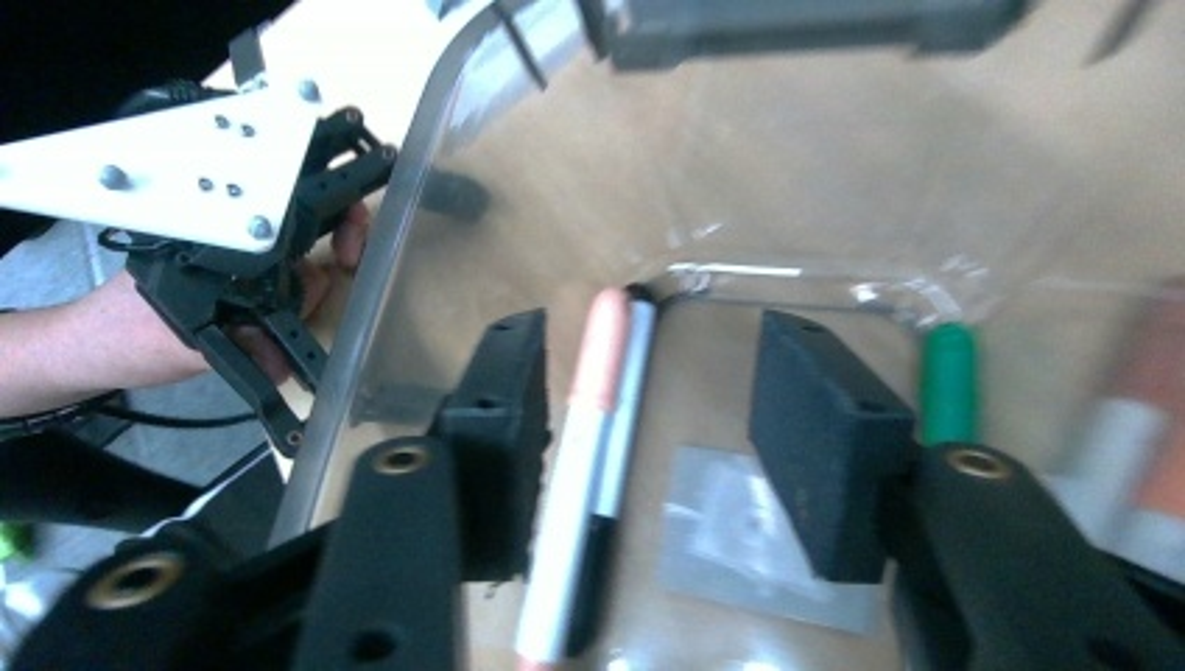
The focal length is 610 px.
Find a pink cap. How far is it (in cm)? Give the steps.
Position in the image: (607, 328)
Endpoints: (590, 405), (614, 290)
Span in the image = sqrt((614 - 590)**2 + (405 - 290)**2) = 117 px
Physical span ~ 4.4 cm
Distance = focal length * physical span / span in the image = 610 * 4.4 / 117 = 22.9 cm
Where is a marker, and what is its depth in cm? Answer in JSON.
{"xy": [560, 538], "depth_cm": 20.3}
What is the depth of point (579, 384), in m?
0.217
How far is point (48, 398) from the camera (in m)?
0.275
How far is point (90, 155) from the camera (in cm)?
15.9
